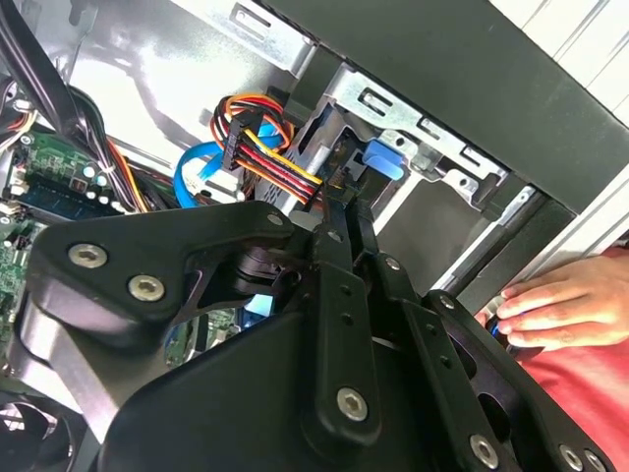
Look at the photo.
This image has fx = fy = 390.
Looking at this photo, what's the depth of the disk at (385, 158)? About 15.3 centimeters.
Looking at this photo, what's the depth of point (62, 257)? About 7.0 centimeters.
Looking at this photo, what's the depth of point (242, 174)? About 26.9 centimeters.
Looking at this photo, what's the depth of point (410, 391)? About 8.3 centimeters.
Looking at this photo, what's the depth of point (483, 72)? About 12.7 centimeters.
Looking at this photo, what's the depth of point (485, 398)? About 10.2 centimeters.
